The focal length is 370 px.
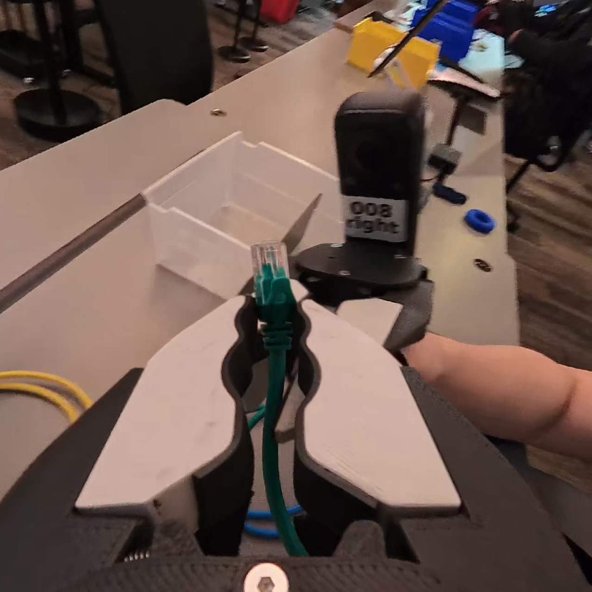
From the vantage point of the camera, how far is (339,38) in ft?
5.237

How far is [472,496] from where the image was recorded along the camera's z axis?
2.51 inches

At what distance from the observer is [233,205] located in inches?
23.44

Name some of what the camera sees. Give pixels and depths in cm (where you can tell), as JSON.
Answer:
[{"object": "clear plug", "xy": [268, 256]}, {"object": "table", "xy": [103, 307], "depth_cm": 40.1}, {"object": "clear bin", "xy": [218, 201]}, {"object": "green cord", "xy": [275, 437]}]

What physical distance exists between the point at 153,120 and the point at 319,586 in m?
0.793

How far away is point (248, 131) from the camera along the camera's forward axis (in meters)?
0.849

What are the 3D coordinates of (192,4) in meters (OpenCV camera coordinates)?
(-0.274, -0.748, 1.026)

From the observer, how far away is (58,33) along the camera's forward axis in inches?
84.89

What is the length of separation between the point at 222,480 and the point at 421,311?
139 millimetres

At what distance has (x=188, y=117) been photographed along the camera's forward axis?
74.9cm

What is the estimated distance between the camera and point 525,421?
37.1 cm

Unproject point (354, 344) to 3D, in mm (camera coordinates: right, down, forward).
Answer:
(16, 14, 102)

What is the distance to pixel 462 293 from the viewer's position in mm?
611

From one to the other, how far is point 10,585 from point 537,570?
0.253 feet
